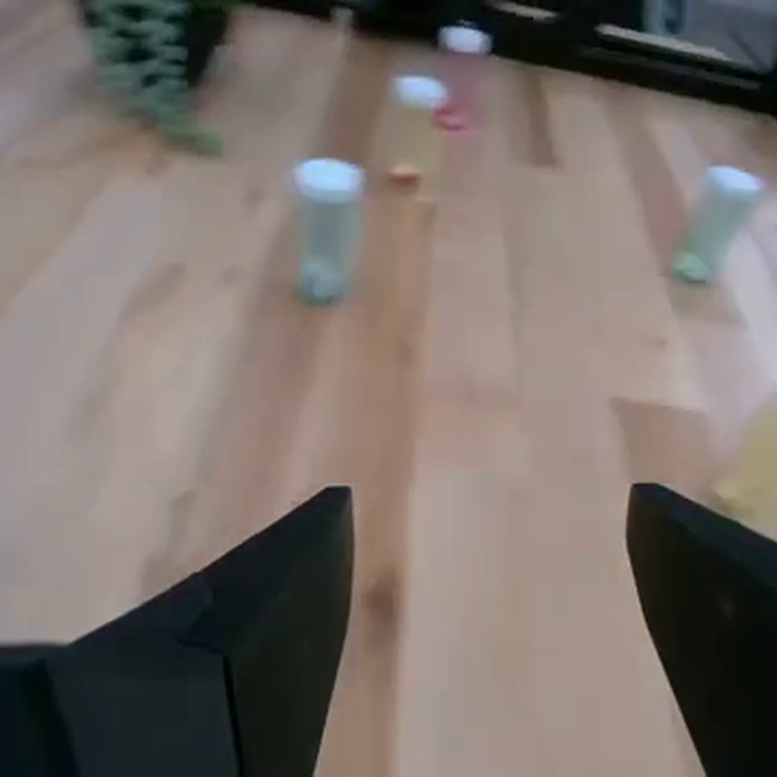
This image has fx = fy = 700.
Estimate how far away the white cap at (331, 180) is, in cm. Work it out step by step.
Physical size ~ 2.7 cm
Endpoints: (296, 180), (361, 180)
Apparent size = 361 - 296 = 65 px
Distance = focal length * physical size / apparent size = 700 * 2.7 / 65 = 29.1 cm
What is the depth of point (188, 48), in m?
0.433
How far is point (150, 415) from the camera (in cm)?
26.1
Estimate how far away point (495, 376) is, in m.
0.315
